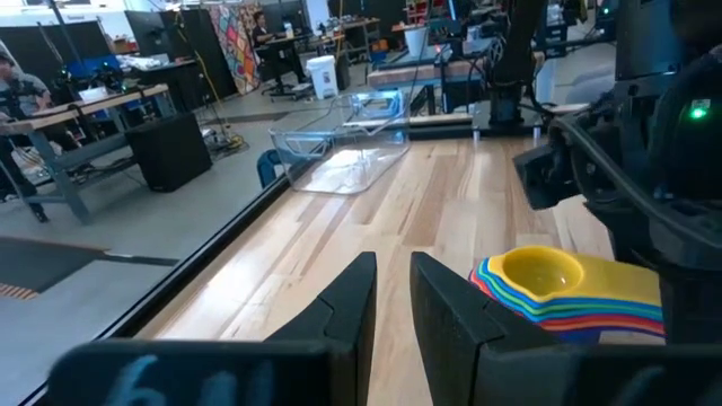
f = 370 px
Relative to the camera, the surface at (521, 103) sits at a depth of 0.68 meters.
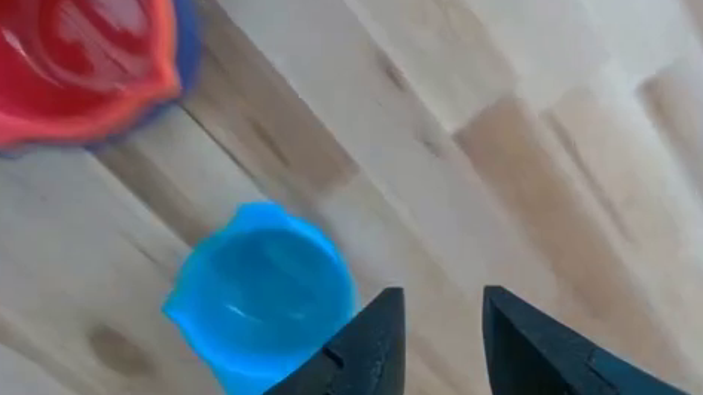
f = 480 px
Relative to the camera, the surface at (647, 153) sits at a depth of 0.25 meters.
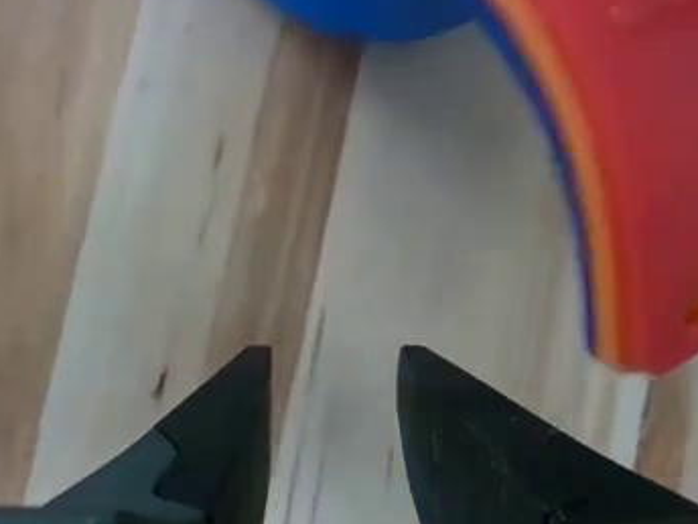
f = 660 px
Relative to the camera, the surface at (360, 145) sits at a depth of 0.13 meters.
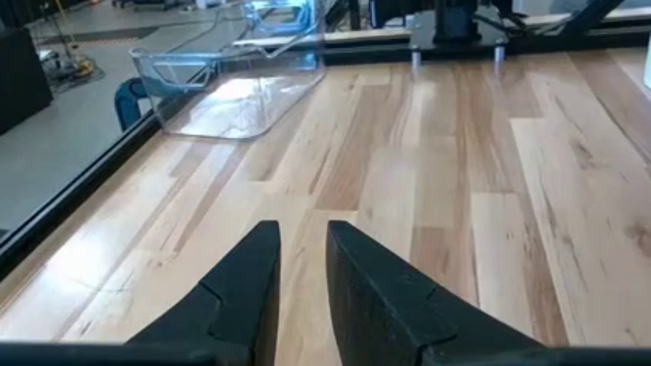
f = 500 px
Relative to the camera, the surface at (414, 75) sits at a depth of 0.68 meters.
